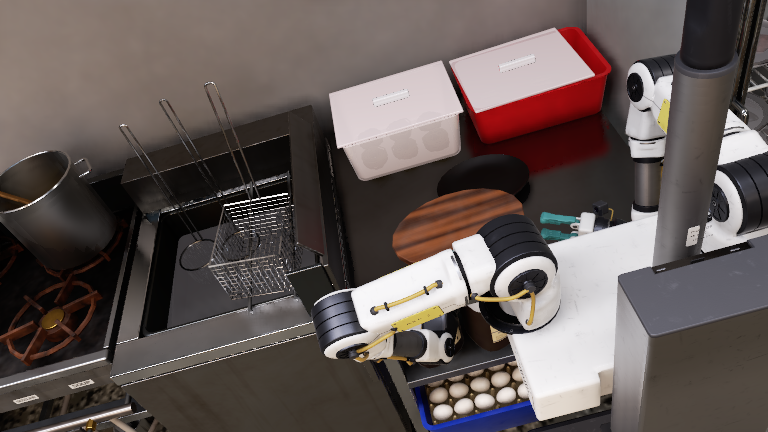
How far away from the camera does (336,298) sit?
2.943 ft

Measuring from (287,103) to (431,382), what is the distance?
90.0 cm

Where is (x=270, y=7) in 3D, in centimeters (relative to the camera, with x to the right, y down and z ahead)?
(-29.9, -54.9, 160.0)

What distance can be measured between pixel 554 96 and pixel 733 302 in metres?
1.02

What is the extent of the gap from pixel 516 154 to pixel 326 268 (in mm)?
631

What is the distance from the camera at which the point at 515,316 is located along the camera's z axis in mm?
955

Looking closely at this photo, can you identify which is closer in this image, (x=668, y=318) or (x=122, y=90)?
(x=668, y=318)

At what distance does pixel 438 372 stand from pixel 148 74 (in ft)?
3.71

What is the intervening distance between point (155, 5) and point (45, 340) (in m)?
0.91

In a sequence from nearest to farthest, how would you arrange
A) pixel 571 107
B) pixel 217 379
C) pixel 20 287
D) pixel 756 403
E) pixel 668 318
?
pixel 668 318 < pixel 756 403 < pixel 217 379 < pixel 571 107 < pixel 20 287

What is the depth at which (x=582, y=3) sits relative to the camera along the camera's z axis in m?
1.73

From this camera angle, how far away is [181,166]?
5.651ft

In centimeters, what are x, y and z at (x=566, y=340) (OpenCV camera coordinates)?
(27.2, 18.6, 90.6)

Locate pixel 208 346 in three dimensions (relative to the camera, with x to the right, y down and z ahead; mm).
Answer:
(-409, 304, 1415)

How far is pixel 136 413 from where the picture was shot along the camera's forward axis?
1578mm

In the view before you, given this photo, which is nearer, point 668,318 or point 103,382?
point 668,318

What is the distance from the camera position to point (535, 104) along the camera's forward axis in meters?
1.58

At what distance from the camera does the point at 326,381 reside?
5.145ft

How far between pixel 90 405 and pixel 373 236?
1.58 meters

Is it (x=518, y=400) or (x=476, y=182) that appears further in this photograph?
(x=518, y=400)

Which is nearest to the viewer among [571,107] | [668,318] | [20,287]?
[668,318]

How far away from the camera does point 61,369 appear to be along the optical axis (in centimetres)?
146.9

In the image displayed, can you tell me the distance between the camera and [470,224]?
1.33 m
